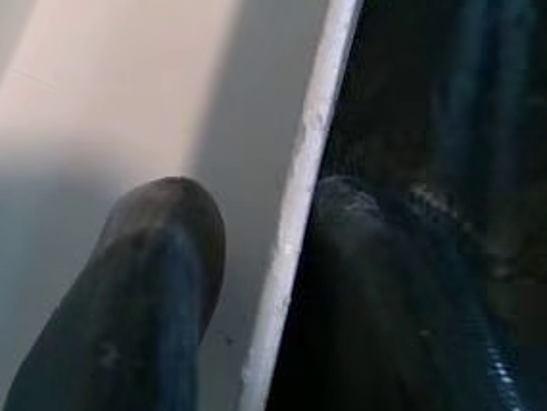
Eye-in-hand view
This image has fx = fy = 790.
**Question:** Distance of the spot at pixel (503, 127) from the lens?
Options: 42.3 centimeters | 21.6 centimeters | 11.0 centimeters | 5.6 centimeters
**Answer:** 11.0 centimeters

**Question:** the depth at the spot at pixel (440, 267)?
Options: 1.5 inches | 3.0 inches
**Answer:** 3.0 inches

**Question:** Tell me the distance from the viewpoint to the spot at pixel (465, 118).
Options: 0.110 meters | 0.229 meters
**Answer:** 0.110 meters

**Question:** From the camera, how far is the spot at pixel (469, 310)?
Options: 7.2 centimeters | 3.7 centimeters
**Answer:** 7.2 centimeters

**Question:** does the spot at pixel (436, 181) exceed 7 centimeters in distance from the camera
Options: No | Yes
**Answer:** Yes

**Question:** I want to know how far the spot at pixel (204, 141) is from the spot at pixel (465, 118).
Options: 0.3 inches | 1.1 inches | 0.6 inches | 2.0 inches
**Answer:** 2.0 inches

